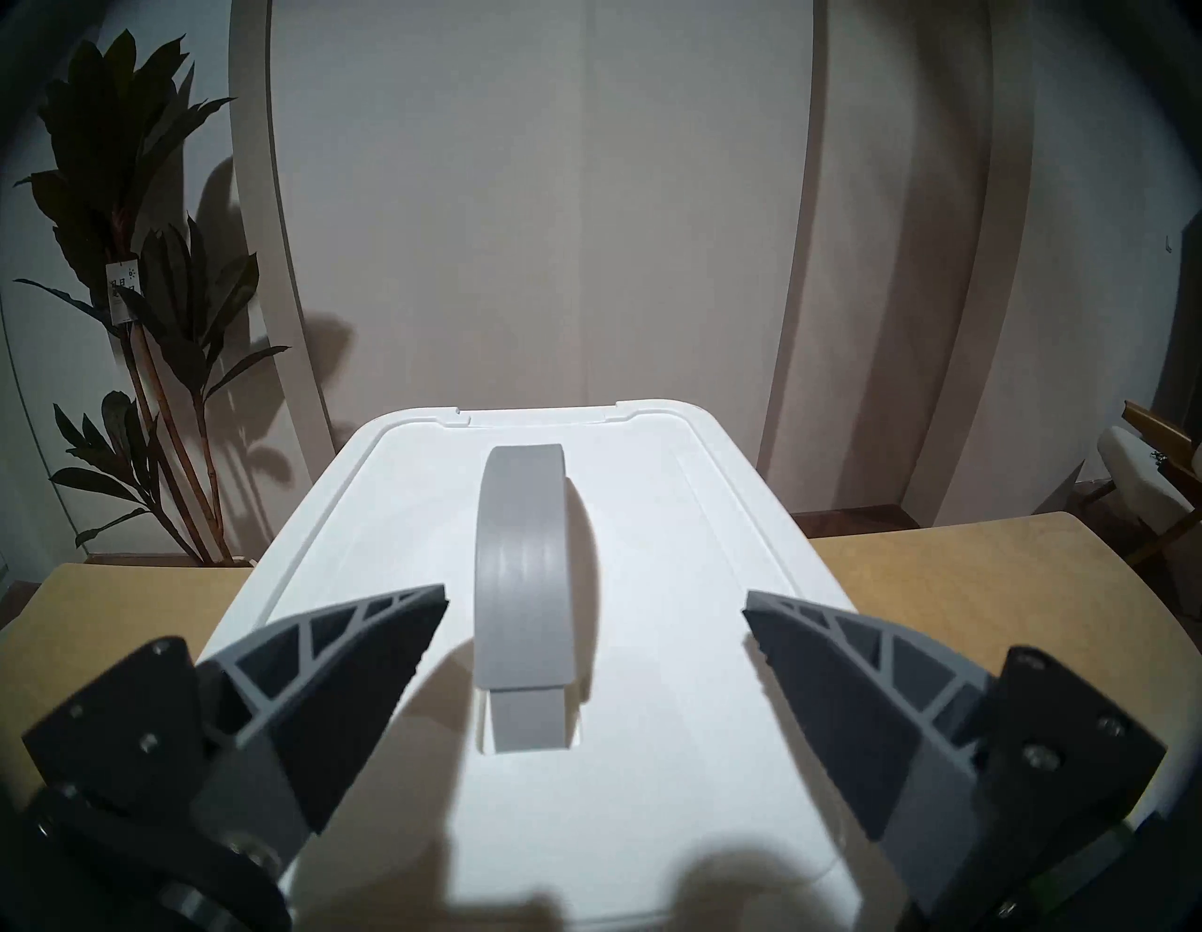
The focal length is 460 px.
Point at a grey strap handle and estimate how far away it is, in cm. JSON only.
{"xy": [521, 566], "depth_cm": 11.5}
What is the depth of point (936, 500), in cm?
157.3
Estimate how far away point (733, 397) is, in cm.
125.6
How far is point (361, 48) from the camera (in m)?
0.88
